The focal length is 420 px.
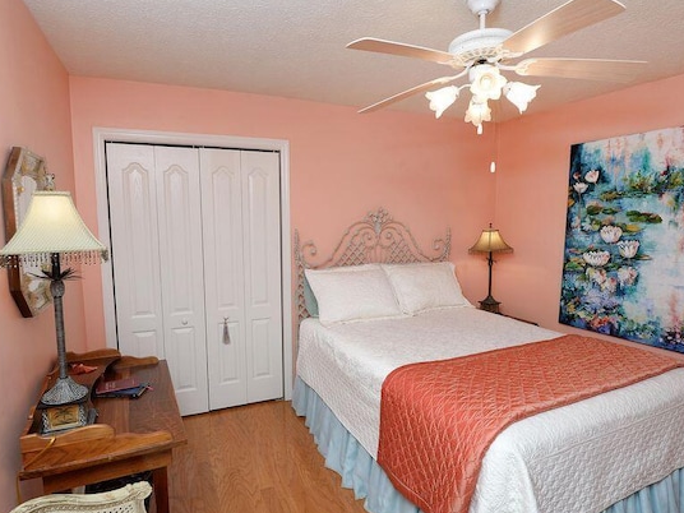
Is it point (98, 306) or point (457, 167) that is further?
point (457, 167)

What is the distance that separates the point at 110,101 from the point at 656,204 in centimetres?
363

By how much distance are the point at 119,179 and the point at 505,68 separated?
2.48m

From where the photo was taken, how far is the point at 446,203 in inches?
151

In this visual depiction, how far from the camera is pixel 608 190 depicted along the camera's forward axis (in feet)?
9.82

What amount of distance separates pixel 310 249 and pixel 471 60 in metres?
2.05

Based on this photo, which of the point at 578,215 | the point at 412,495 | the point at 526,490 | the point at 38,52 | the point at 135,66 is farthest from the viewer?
the point at 578,215

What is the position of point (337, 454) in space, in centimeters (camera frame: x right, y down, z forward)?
(-3, 119, 246)

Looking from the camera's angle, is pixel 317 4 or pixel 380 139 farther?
pixel 380 139

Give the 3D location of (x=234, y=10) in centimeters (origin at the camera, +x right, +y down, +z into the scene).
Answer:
(-47, -108, 187)

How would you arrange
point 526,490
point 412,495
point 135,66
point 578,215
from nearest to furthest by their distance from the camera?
1. point 526,490
2. point 412,495
3. point 135,66
4. point 578,215

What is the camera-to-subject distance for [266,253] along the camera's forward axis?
3248 millimetres

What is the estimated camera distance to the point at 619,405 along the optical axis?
1.65m

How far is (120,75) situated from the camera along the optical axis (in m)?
2.69

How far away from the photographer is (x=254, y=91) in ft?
9.86

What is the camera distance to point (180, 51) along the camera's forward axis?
231 cm

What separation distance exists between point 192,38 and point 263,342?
2128mm

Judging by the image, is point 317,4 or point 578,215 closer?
point 317,4

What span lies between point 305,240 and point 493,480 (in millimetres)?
2256

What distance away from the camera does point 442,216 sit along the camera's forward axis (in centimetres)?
381

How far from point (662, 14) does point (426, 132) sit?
1954 mm

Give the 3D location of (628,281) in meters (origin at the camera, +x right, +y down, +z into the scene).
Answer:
(2.02, 0.18, 2.89)

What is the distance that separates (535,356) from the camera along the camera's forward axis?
7.04 ft
